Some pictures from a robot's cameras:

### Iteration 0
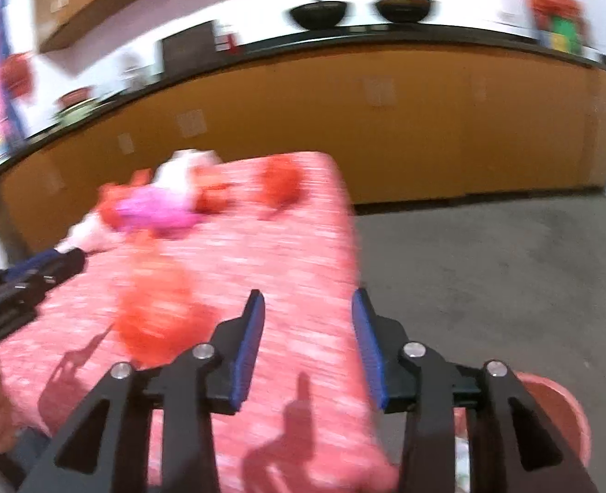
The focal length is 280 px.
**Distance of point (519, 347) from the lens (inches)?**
23.5

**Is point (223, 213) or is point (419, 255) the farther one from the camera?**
point (419, 255)


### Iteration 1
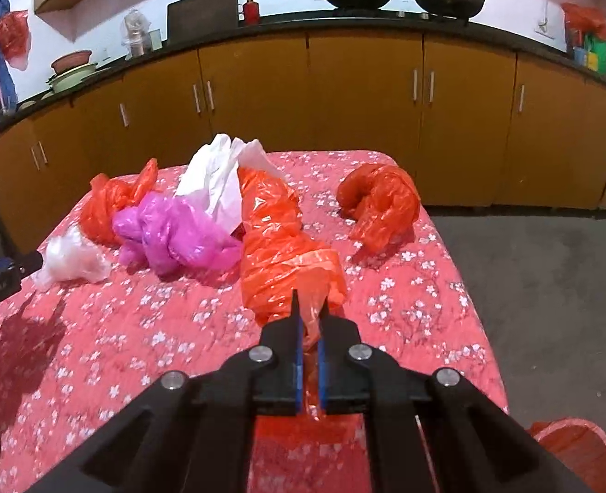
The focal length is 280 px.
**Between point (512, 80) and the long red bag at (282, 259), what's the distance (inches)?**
44.1

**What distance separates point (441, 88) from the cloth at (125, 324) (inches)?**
41.0

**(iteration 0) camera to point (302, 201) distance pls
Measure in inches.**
15.6


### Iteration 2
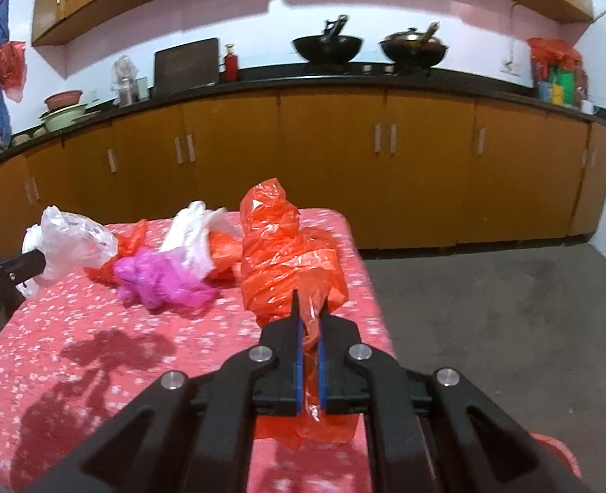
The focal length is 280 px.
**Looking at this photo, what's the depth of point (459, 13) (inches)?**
40.7

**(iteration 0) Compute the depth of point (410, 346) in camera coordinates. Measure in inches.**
3.1

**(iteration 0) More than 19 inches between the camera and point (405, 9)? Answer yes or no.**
Yes

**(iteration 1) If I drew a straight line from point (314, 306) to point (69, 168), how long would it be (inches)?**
58.2

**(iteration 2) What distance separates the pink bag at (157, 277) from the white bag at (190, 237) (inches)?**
2.5

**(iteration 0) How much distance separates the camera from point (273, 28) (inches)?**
48.5

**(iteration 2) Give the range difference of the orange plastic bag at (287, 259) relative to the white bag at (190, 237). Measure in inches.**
-7.4

